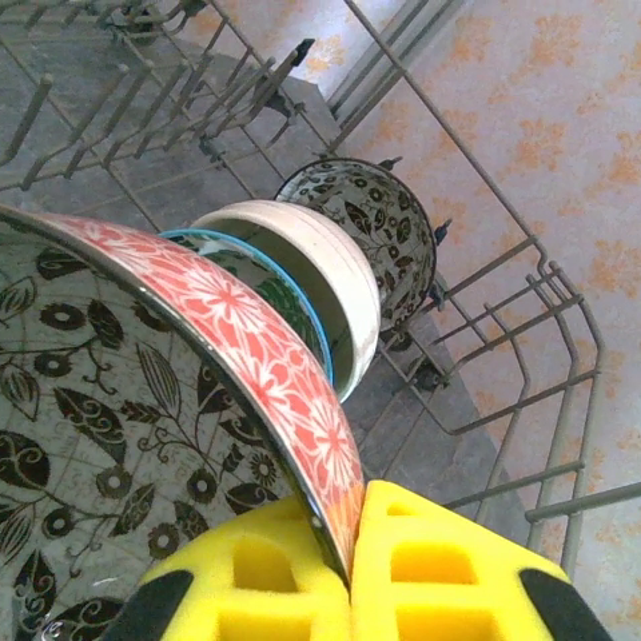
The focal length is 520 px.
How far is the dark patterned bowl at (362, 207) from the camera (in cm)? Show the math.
True size ≈ 11.0 cm
Opposite edges: (315, 160), (426, 296)
Apparent size = √((426 - 315)² + (296 - 160)²) = 176 px
Distance from the camera = focal length × true size / apparent size = 520 × 11.0 / 176 = 32.5 cm
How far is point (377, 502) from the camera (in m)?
0.083
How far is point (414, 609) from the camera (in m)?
0.058
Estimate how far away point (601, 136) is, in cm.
46.7
